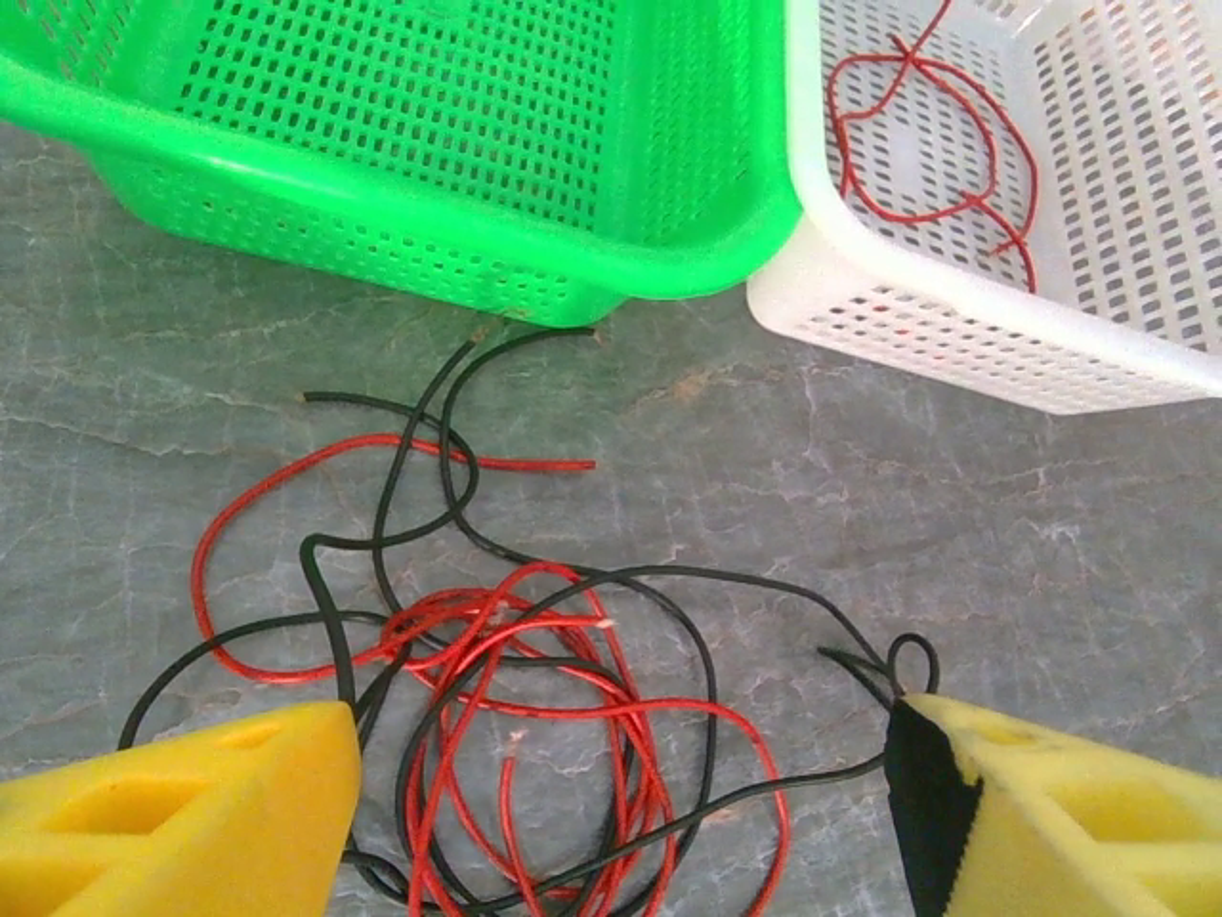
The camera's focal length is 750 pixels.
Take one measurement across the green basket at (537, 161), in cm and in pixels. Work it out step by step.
Actual size ≈ 21.5 cm
Edge pixels: (92, 162), (785, 162)
Size in pixels = 785 − 92 = 693 px
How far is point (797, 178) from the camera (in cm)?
23.8
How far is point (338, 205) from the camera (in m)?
0.193
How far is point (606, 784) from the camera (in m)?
0.258
